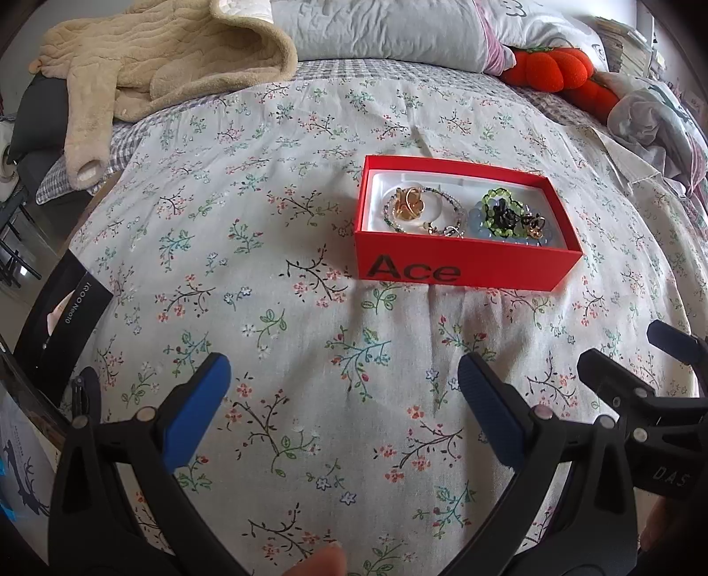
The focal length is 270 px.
Which is further into the scene, the surface at (x=360, y=509) or the surface at (x=502, y=177)?

surface at (x=502, y=177)

Which of the surface at (x=253, y=375) and the surface at (x=139, y=285) is the camera farther from?

surface at (x=139, y=285)

Distance from camera to the surface at (x=482, y=151): does it exceed 20 inches?

no

What's the depth to the surface at (x=306, y=283)? (in inches) Just the number.

8.3

